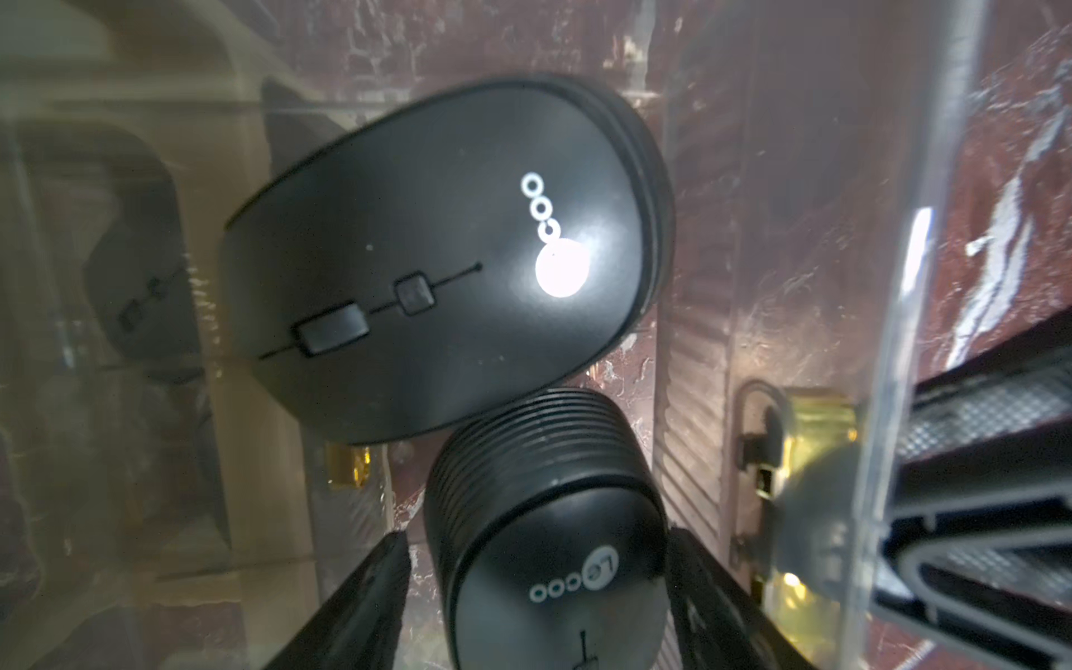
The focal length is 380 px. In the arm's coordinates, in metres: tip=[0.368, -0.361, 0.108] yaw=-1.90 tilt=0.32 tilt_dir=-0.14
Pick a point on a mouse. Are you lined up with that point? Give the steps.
Mouse: at (500, 207)
Where the gripper would land: (546, 413)
Offset right in the image ≈ -0.006 m
Offset up in the image ≈ 0.076 m
Image right, in the arm's axes = (cos(yaw), sin(yaw)) = (cos(-1.90), sin(-1.90)) = (-0.323, -0.946)
Image up, in the arm's axes = (-sin(yaw), cos(yaw)) = (0.946, -0.323)
Move = offset right * image right + offset up * image up = -0.006 * (-0.323, -0.946) + 0.076 * (0.946, -0.323) = (0.074, -0.019) m
Target = tip + move = (0.368, -0.361) + (0.074, -0.019) = (0.442, -0.380) m
Length of the move = sqrt(0.074^2 + (-0.019)^2) = 0.076 m
Lined up (within 0.02 m)? 0.076 >= 0.02, so no
